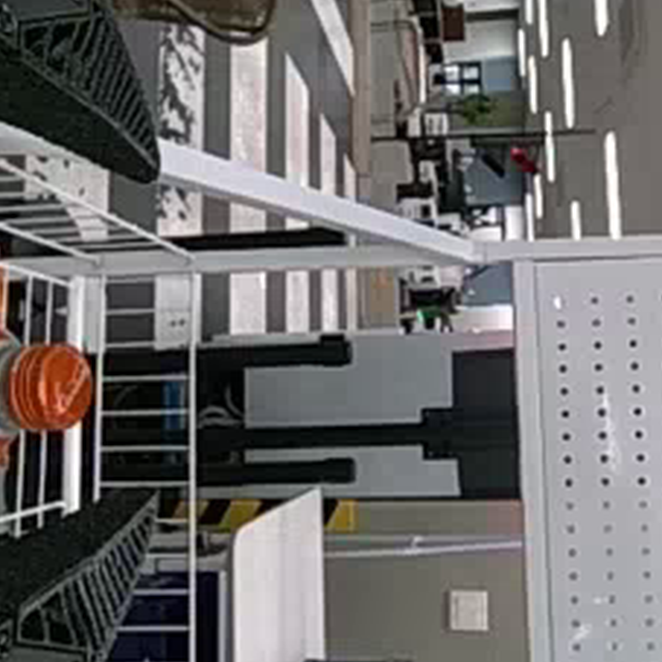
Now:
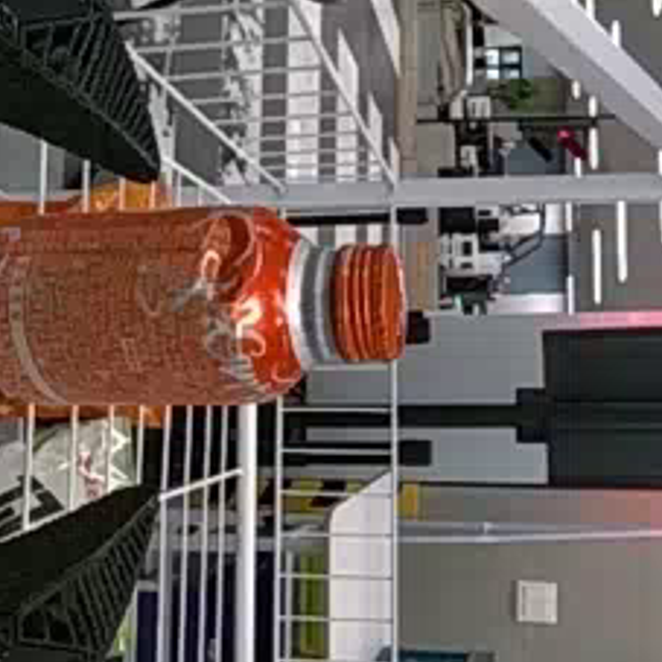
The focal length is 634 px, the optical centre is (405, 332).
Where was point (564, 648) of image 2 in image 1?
[495, 655]
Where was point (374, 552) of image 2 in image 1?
[293, 569]
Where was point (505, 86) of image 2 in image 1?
[464, 101]
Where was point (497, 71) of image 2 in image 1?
[457, 86]
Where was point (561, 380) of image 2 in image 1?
[471, 399]
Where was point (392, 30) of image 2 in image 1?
[344, 51]
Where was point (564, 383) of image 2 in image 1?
[474, 401]
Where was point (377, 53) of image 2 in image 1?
[329, 75]
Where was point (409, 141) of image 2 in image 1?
[364, 159]
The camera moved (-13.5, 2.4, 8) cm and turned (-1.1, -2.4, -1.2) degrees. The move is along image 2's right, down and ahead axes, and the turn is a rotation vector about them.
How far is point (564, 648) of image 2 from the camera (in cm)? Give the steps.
Match in image 1: (495, 655)
Lens distortion: small
Corrected for the turn = (495, 655) rotated by (1.1, 2.4, 1.2) degrees = (515, 644)
Disparity in x = 515 - 564 = -49 px
Pixels from centre = 515 - 405 = 110 px
Depth = (focal length × move right - pixels from centre × move ahead) / disparity = (634 × (-13.5) - 110 × 8) / (-49) = (-8559 - 880) / (-49) = -9439 / (-49) = 192.6 cm
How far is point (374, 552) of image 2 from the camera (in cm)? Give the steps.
Match in image 1: (293, 569)
Lens distortion: small
Corrected for the turn = (293, 569) rotated by (1.1, 2.4, 1.2) degrees = (316, 552)
Disparity in x = 316 - 374 = -58 px
Pixels from centre = 316 - 405 = -89 px
Depth = (focal length × move right - pixels from centre × move ahead) / disparity = (634 × (-13.5) - (-89) × 8) / (-58) = (-8559 - (-712)) / (-58) = -7847 / (-58) = 135.3 cm
